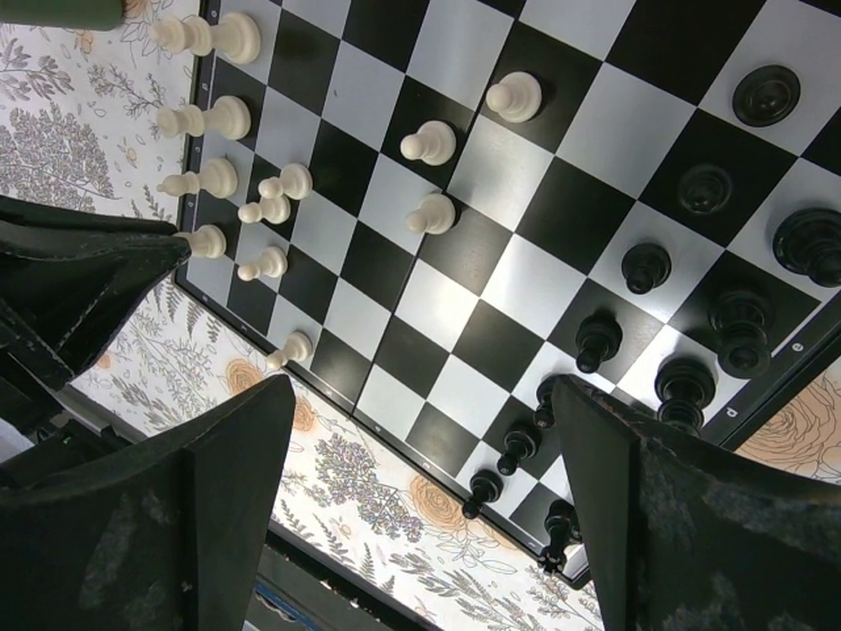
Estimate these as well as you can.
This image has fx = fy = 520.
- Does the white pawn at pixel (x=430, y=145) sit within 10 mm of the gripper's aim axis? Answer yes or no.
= No.
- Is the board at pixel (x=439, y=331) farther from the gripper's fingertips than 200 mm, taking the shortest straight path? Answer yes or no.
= No.
